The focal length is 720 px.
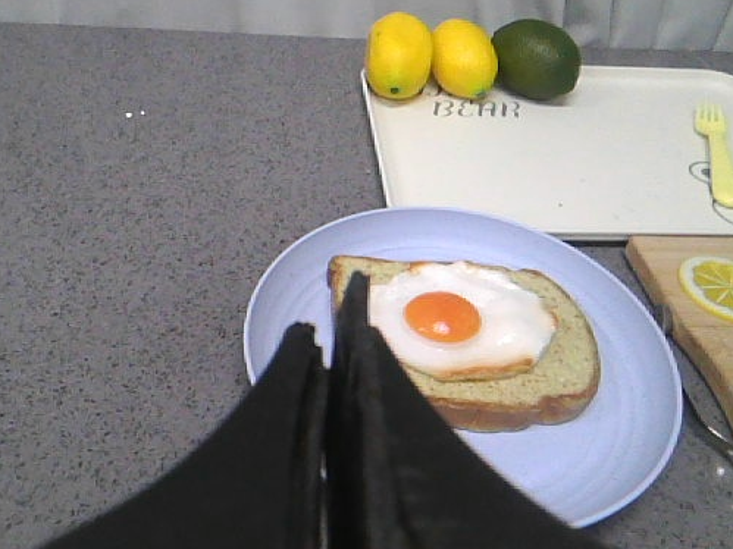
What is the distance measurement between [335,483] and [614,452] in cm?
30.1

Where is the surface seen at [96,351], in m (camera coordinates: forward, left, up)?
(0.398, 0.149, -0.042)

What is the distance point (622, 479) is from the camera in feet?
1.147

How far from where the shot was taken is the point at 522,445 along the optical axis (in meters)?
0.376

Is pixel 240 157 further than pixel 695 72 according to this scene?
No

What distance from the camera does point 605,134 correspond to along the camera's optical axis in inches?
24.61

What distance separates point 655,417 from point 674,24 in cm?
56.2

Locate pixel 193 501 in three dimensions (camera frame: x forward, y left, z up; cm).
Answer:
(6.9, 1.6, -2.1)

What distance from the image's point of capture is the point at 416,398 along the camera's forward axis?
9.6 centimetres

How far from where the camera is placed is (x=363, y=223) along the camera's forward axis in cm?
45.8

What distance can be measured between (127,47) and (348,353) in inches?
26.06

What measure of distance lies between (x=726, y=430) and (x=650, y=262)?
0.119m

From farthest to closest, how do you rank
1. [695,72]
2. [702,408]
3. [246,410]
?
[695,72], [702,408], [246,410]

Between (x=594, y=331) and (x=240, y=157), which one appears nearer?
(x=594, y=331)

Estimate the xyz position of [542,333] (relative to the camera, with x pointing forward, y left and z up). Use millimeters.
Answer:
(390, -93, -31)

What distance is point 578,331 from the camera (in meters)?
0.410

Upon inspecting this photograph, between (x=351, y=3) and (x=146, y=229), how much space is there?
0.377 meters

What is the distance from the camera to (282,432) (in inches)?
3.35

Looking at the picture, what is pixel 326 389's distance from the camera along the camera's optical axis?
0.385 feet

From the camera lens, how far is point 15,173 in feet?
1.691

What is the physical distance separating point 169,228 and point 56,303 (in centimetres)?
9.2

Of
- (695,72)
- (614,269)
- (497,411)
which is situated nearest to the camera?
(497,411)

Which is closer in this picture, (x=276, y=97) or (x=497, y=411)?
(x=497, y=411)
